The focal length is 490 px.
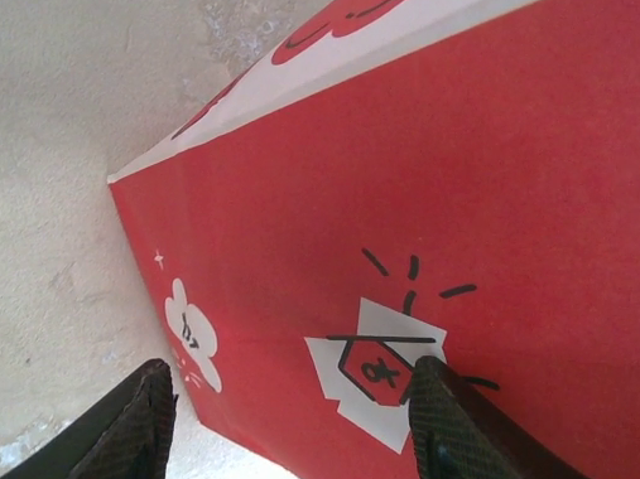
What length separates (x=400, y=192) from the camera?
0.268 feet

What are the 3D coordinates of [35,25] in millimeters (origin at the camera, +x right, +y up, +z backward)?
(-108, 81, -174)

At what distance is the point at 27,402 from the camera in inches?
6.79

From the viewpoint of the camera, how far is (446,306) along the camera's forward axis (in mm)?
86

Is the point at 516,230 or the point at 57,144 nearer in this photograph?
the point at 516,230

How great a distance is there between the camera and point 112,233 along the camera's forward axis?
0.19 metres

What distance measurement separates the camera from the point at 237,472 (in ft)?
0.72

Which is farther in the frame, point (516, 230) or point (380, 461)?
point (380, 461)

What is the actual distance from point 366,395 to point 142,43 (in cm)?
16.7

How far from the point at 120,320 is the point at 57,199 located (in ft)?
0.17

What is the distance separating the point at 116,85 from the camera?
191 millimetres

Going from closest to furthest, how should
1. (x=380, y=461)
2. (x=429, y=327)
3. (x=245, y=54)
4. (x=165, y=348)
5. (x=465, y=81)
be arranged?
(x=465, y=81)
(x=429, y=327)
(x=380, y=461)
(x=165, y=348)
(x=245, y=54)

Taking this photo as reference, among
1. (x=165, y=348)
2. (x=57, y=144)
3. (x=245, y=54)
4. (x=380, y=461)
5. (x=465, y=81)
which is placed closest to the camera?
(x=465, y=81)

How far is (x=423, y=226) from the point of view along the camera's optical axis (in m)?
0.08

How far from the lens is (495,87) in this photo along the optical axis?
67mm

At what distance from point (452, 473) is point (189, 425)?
15.3cm

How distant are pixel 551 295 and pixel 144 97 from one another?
0.18 m

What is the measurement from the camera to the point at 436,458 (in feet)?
0.28

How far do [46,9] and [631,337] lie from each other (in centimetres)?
20.8

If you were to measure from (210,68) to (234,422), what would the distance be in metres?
0.15

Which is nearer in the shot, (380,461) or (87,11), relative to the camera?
(380,461)

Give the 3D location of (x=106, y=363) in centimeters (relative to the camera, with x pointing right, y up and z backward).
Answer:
(-8.3, -4.8, -18.8)

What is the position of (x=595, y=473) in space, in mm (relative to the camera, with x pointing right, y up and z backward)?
(41, -35, -78)
